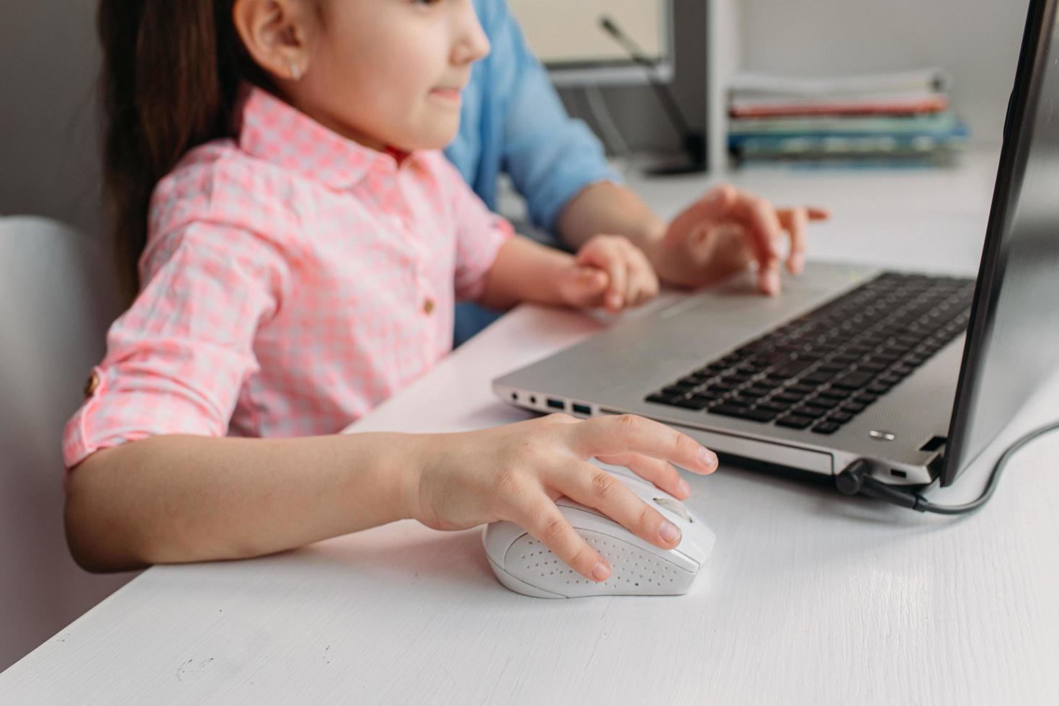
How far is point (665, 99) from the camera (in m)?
1.649
